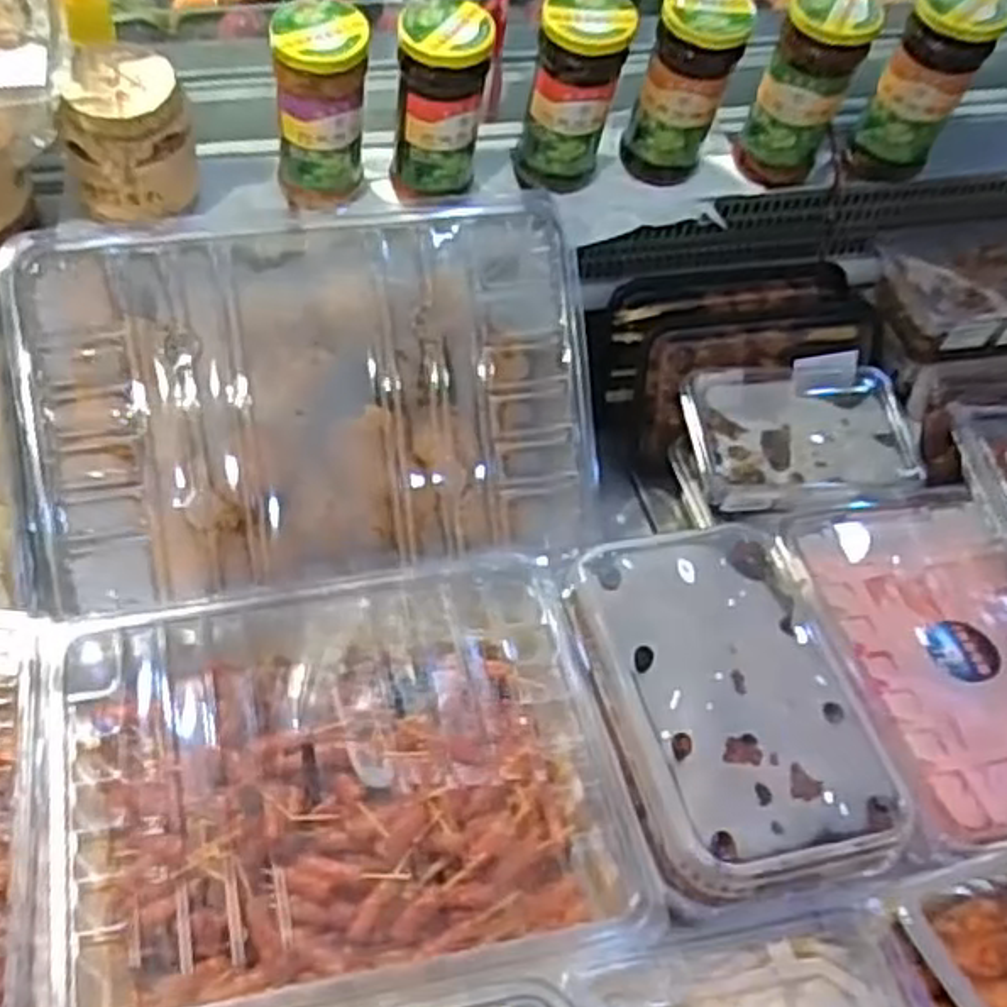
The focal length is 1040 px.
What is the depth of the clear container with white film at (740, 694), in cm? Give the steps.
Edge pixels: (677, 533), (805, 887)
Real size ≈ 24.7 cm
Size in the image = sqrt((805 - 677)^2 + (887 - 533)^2) = 376 px
Distance = focal length * real size / size in the image = 1040 * 24.7 / 376 = 68.3 cm
